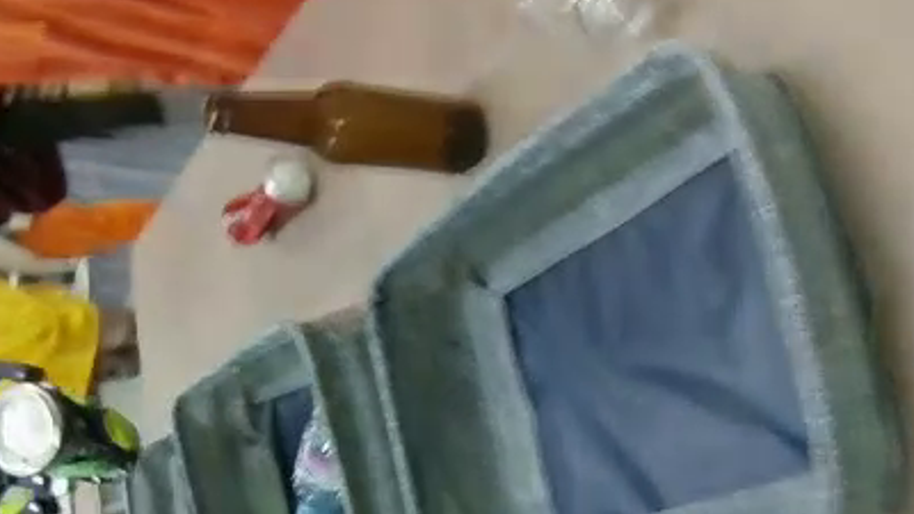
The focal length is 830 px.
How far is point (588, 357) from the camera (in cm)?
48.1
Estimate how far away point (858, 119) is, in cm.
31.8
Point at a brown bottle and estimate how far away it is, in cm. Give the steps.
Location: (350, 122)
Edge pixels: (344, 163), (350, 83)
Size in the image = √((350 - 344)² + (163 - 83)²) = 80 px
Real size ≈ 5.1 cm
Distance from the camera = focal length × real size / size in the image = 830 × 5.1 / 80 = 52.9 cm
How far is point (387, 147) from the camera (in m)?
0.52
